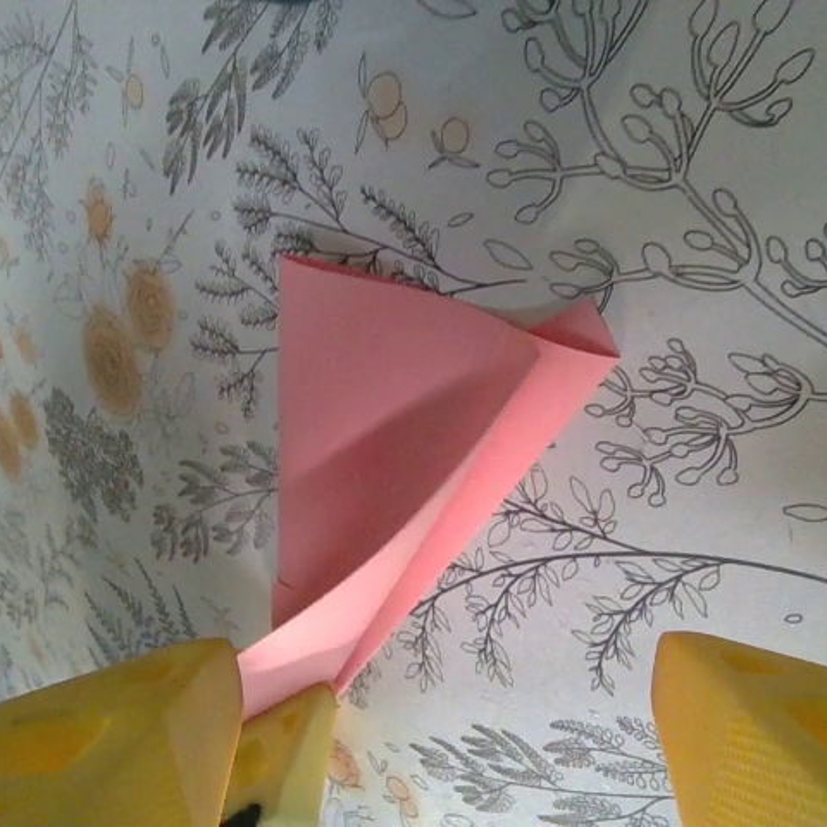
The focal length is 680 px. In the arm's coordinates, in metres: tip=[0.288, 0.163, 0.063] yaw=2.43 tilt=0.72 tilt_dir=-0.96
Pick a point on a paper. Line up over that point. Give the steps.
Paper: pixel (421, 404)
Where the gripper would land: (617, 537)
Error right in the image: about -0.047 m
Error up in the image: about 0.020 m
Image right, in the arm's axes = (cos(yaw), sin(yaw)) = (cos(2.43), sin(2.43)) = (-0.757, 0.653)
Image up, in the arm's axes = (-sin(yaw), cos(yaw)) = (-0.653, -0.757)
Move = error right * image right + error up * image up = -0.047 * (-0.757, 0.653) + 0.020 * (-0.653, -0.757) = (0.023, -0.046) m
Goal = tip + move = (0.288, 0.163) + (0.023, -0.046) = (0.311, 0.117) m
Length of the move = sqrt(0.023^2 + (-0.046)^2) = 0.051 m
Lined up to begin with (within 0.02 m)? 0.051 >= 0.02, so no
